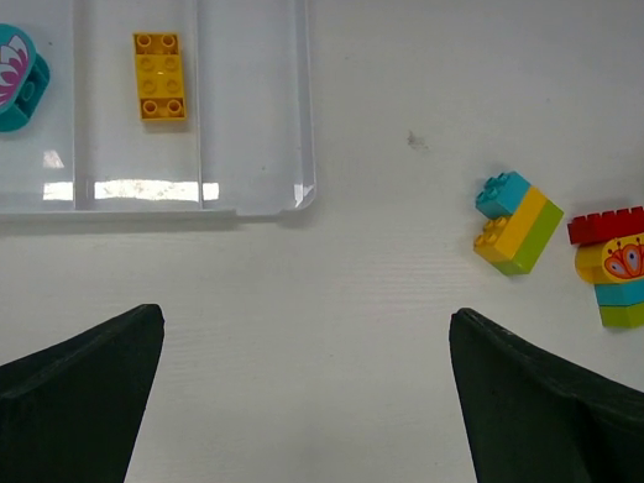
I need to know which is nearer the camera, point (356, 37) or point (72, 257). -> point (72, 257)
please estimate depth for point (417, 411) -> ~38.1 centimetres
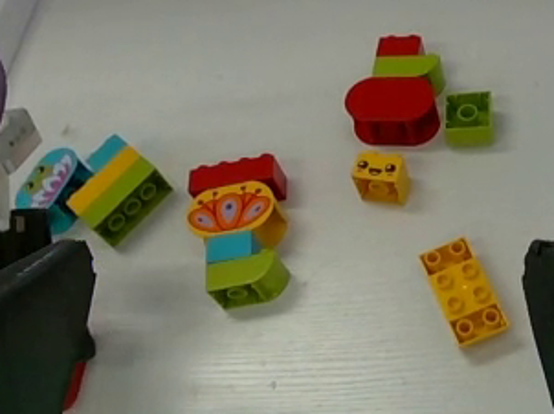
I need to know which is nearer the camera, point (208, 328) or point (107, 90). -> point (208, 328)
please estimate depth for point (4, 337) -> ~11.3 centimetres
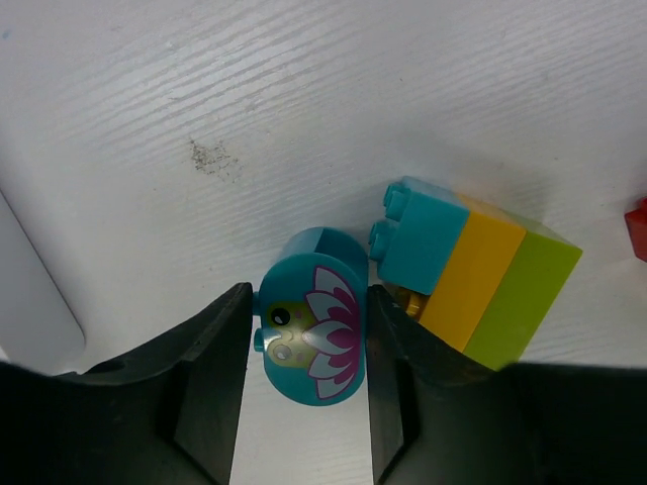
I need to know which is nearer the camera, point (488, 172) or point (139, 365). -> point (139, 365)
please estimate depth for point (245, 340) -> ~13.4 centimetres
